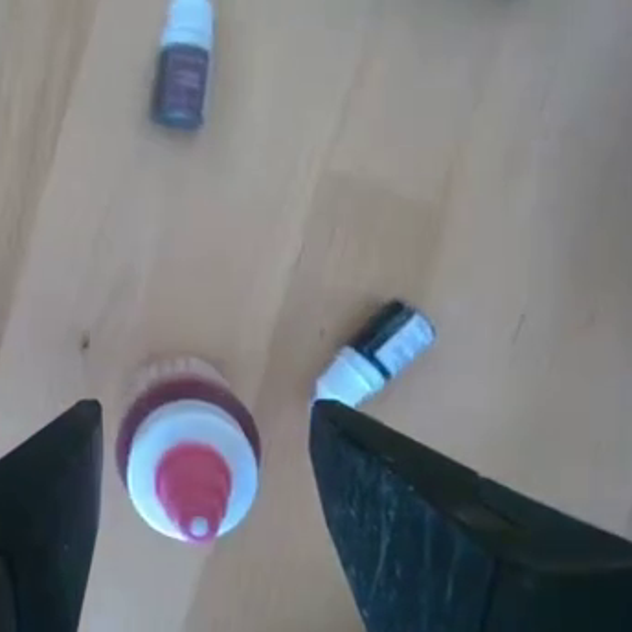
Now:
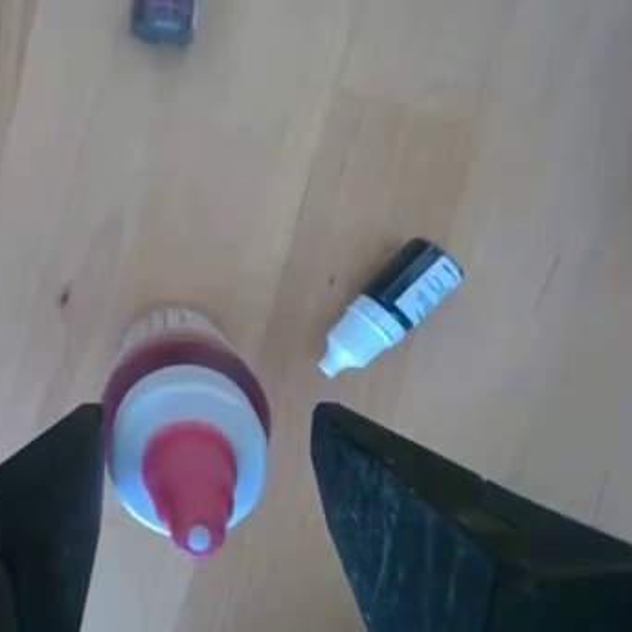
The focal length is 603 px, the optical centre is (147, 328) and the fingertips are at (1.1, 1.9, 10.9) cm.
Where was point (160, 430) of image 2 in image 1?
[169, 448]
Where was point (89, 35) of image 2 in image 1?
[116, 121]
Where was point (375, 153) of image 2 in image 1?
[358, 226]
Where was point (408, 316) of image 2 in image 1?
[387, 368]
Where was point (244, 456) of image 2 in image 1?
[239, 474]
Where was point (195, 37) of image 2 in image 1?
[204, 125]
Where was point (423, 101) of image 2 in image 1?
[400, 188]
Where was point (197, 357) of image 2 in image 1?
[201, 394]
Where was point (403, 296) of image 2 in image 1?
[382, 349]
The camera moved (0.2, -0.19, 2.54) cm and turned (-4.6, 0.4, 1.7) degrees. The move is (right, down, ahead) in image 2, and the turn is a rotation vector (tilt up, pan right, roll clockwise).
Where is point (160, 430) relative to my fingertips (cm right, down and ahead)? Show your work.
Match in image 1: (169, 448)
Lens distortion: small
Corrected for the turn = (169, 448) rotated by (4.6, -0.4, -1.7) degrees = (167, 398)
Parallax in y = 398 − 430 = -32 px
Pixels from centre = 398 − 328 = 70 px
Depth = (focal length × move down − pixels from centre × move ahead) / parallax = (603 × (-0.19) − 70 × 2.54) / (-32) = (-114.57 − 177.8) / (-32) = -292.37 / (-32) = 9.1 cm
Right of the camera = (x − centre x) × depth / focal length = (160 − 147) × 9.1 / 603 = 0.2 cm
Down from the camera = (y − centre y) × depth / focal length = (430 − 328) × 9.1 / 603 = 1.5 cm
Offset = (right, down, depth) − fingertips = (0.2, 1.5, 9.1) − (1.1, 1.9, 10.9) = (-0.9, -0.4, -1.8) cm
Is that point where the fingertips would close? yes
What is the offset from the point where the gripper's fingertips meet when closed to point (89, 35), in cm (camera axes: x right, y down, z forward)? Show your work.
Match in image 1: (116, 121)
Lens distortion: small
Corrected for the turn = (116, 121) rotated by (4.6, -0.4, -1.7) degrees = (104, 66)
Parallax in y = 66 − 35 = 31 px
Pixels from centre = 66 − 328 = -262 px
Depth = (focal length × move down − pixels from centre × move ahead) / parallax = (603 × (-0.19) − (-262) × 2.54) / 31 = (-114.57 − (-665.48)) / 31 = 550.91 / 31 = 17.8 cm
Right of the camera = (x − centre x) × depth / focal length = (89 − 147) × 17.8 / 603 = -1.7 cm
Down from the camera = (y − centre y) × depth / focal length = (35 − 328) × 17.8 / 603 = -8.6 cm
Offset = (right, down, depth) − fingertips = (-1.7, -8.6, 17.8) − (1.1, 1.9, 10.9) = (-2.8, -10.5, 6.9) cm
Is that point where the fingertips would close? no
